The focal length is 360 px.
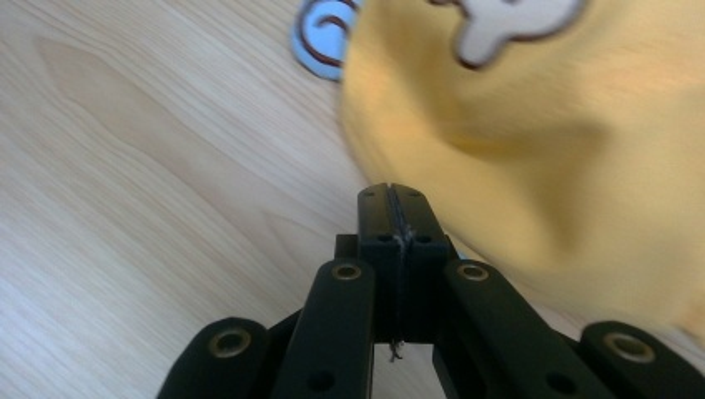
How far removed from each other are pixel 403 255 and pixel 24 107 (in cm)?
16.5

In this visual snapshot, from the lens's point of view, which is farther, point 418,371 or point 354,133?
point 354,133

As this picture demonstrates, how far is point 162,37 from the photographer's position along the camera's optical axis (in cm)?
17.2

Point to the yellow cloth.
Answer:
(539, 157)

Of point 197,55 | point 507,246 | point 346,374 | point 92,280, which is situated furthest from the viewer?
point 197,55

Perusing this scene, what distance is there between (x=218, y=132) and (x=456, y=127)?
104mm

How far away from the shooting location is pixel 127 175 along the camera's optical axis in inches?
5.65

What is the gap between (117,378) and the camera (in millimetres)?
118

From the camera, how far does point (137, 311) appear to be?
0.126 m

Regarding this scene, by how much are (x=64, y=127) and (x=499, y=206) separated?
7.21 inches

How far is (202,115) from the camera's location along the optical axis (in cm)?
16.1

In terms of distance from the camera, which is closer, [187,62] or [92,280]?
[92,280]

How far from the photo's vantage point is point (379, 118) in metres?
0.167

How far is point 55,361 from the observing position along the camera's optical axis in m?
0.116

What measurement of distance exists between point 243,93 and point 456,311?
0.468 feet

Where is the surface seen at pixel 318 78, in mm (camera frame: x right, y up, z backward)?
(-17, 61, -183)

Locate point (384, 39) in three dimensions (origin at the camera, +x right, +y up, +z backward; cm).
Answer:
(1.5, 7.1, -16.1)

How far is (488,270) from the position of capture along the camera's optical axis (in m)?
0.074
